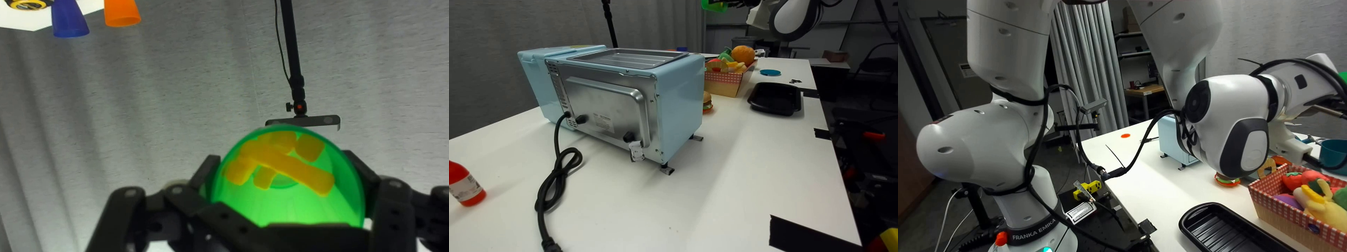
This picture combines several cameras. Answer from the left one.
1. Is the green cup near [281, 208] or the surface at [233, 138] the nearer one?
the green cup near [281, 208]
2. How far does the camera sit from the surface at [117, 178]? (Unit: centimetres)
about 144.8cm
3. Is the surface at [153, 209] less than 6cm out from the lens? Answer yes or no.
no
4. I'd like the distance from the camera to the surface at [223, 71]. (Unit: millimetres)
about 1189mm
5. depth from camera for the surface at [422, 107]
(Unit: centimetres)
about 99.9cm
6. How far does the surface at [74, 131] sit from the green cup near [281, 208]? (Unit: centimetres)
about 152.0cm
